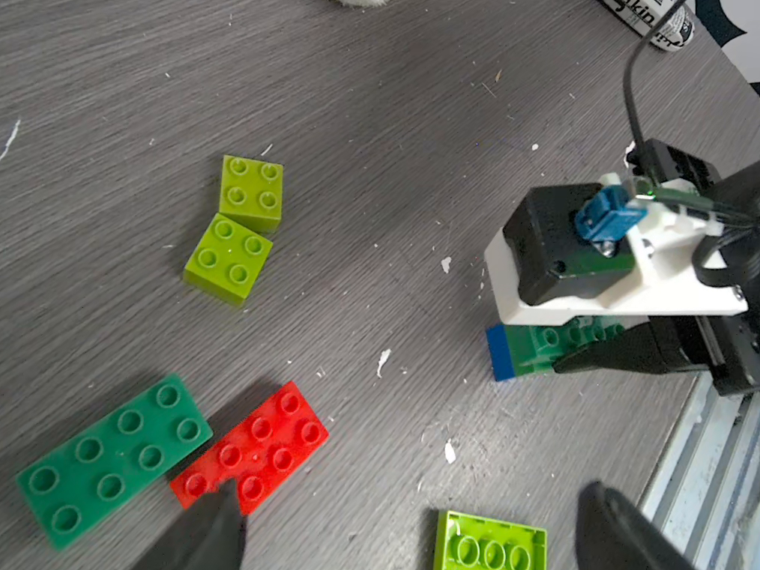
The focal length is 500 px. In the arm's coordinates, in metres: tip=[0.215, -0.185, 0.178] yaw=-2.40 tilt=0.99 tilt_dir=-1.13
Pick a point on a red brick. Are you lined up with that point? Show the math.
Red brick: pixel (255, 449)
Going straight down, the gripper lands at: (260, 508)
Offset right in the image ≈ -0.005 m
Offset up in the image ≈ 0.022 m
Image right, in the arm's axes = (cos(yaw), sin(yaw)) = (cos(-2.40), sin(-2.40)) = (-0.737, -0.675)
Image up, in the arm's axes = (-sin(yaw), cos(yaw)) = (0.675, -0.737)
Move = offset right · image right + offset up · image up = -0.005 · (-0.737, -0.675) + 0.022 · (0.675, -0.737) = (0.019, -0.013) m
Goal = tip + move = (0.215, -0.185) + (0.019, -0.013) = (0.234, -0.198) m
Length of the move = √(0.019² + (-0.013)²) = 0.023 m
Lined up (within 0.02 m)? 0.023 ≥ 0.02, so no
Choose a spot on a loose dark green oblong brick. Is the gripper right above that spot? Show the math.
Loose dark green oblong brick: pixel (114, 462)
Going straight down, the gripper lands at: (260, 508)
Offset right in the image ≈ -0.060 m
Offset up in the image ≈ 0.016 m
Image right, in the arm's axes = (cos(yaw), sin(yaw)) = (cos(-2.40), sin(-2.40)) = (-0.737, -0.675)
Image up, in the arm's axes = (-sin(yaw), cos(yaw)) = (0.675, -0.737)
Move = offset right · image right + offset up · image up = -0.060 · (-0.737, -0.675) + 0.016 · (0.675, -0.737) = (0.055, 0.029) m
Goal = tip + move = (0.215, -0.185) + (0.055, 0.029) = (0.270, -0.156) m
Length of the move = √(0.055² + 0.029²) = 0.062 m
Lined up (within 0.02 m)? 0.062 ≥ 0.02, so no
